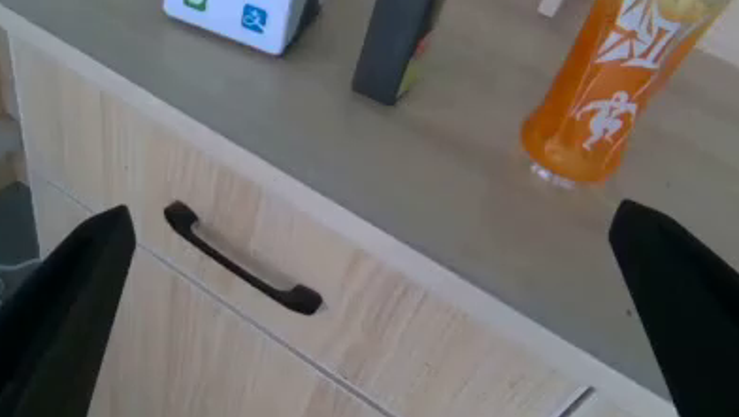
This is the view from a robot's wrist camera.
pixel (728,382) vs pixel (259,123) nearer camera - Pixel (728,382)
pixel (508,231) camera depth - 384 millimeters
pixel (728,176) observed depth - 494 millimeters
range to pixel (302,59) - 468 millimeters
